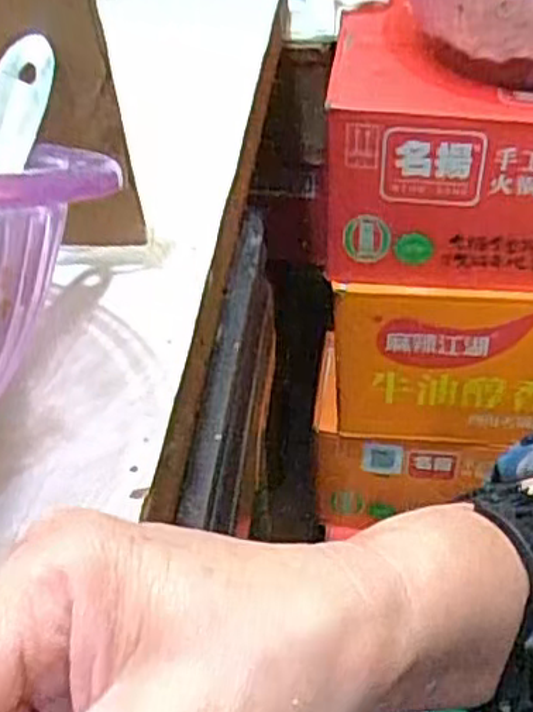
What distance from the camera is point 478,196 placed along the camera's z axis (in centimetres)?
82.5

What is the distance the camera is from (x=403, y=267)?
2.925 feet

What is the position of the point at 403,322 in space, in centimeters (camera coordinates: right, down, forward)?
(14.9, -3.5, 92.8)

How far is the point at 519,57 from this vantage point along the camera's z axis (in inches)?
31.38

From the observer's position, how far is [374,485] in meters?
1.091

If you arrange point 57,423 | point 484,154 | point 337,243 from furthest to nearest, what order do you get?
point 337,243 > point 484,154 > point 57,423

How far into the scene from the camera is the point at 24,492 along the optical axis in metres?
0.380

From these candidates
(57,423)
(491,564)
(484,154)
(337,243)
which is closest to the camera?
(491,564)

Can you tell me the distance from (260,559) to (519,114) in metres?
0.702

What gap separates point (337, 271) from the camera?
2.985 feet

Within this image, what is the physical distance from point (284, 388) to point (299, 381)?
0.79 inches

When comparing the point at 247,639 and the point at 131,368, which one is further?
the point at 131,368

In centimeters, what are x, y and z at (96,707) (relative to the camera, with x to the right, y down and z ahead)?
(-3.4, 6.9, 16.6)

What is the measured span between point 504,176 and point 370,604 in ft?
2.248

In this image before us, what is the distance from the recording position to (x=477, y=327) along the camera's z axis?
91.5cm

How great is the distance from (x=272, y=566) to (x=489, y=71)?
73.5 centimetres

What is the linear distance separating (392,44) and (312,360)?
33.5 cm

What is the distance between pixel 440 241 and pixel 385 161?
0.323 ft

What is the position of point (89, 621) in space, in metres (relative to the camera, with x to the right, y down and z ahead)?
(-0.035, 0.053, 0.169)

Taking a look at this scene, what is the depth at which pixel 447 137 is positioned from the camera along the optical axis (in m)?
0.800

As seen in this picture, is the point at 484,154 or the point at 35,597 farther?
the point at 484,154

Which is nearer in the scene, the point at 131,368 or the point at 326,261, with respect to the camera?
the point at 131,368

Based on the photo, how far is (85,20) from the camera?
1.424 ft
